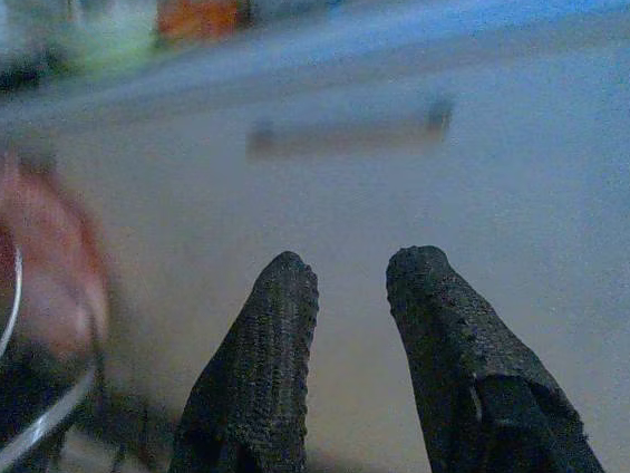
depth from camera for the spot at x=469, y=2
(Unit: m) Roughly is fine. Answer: 0.31
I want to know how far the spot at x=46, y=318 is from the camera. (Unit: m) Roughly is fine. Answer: 0.68
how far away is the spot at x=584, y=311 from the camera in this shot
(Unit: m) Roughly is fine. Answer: 0.42
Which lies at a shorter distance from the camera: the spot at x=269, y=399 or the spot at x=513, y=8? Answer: spot at x=269, y=399
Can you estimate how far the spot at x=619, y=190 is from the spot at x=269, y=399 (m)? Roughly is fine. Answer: 0.38
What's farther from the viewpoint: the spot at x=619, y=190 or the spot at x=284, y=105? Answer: spot at x=284, y=105
